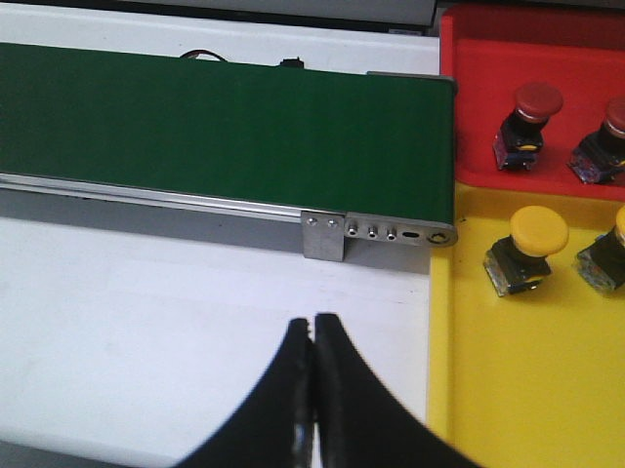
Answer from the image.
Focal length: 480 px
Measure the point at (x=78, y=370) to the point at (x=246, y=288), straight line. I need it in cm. 13.7 centimetres
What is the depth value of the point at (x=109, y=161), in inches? 14.9 inches
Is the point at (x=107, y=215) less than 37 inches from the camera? Yes
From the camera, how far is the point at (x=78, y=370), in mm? 361 millimetres
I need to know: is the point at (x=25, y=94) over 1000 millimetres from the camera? No
